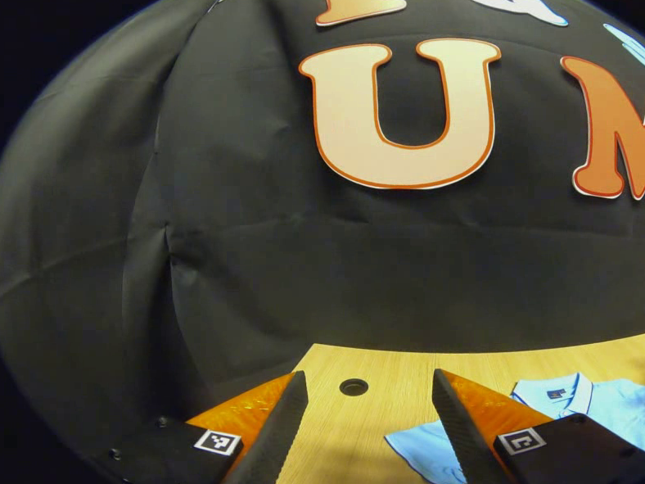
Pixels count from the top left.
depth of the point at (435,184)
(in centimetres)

38.3 cm or so.

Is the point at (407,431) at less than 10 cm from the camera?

No

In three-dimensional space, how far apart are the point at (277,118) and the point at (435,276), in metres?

~0.462 m

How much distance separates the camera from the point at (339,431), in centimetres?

Roughly 31.4 cm.

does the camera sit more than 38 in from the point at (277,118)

No

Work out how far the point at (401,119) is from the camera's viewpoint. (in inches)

The point at (401,119) sits about 14.7 in away.

